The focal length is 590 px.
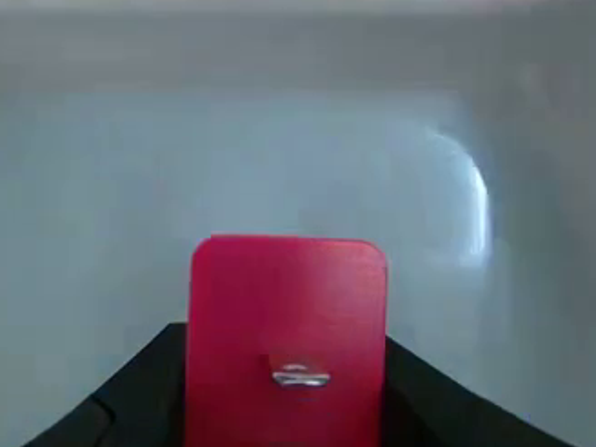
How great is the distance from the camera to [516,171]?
15.1 cm

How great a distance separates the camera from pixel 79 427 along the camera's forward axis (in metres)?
0.06

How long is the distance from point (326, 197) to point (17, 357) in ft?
0.30

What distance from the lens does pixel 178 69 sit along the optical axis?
0.15 m

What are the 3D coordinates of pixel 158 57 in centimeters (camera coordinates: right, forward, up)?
(-3.6, 15.0, 4.3)

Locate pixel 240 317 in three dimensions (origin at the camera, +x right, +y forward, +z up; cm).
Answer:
(-0.8, 8.0, -1.3)

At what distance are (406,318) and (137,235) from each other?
0.07 meters

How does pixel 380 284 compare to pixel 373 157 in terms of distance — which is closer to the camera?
pixel 380 284

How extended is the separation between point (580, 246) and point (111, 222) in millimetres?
114

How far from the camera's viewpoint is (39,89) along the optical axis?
0.482 ft

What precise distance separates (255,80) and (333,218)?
0.04 metres

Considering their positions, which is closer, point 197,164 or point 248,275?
point 248,275

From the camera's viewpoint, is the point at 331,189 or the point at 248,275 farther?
the point at 331,189

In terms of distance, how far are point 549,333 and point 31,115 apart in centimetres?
14.0

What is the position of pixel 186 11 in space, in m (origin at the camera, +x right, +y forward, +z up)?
(-0.029, 0.153, 0.055)

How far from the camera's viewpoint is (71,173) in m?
0.15

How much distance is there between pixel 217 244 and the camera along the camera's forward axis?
8.1cm

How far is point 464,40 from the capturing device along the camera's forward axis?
0.15m

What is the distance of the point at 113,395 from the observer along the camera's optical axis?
71mm

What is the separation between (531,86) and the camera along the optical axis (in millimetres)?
155
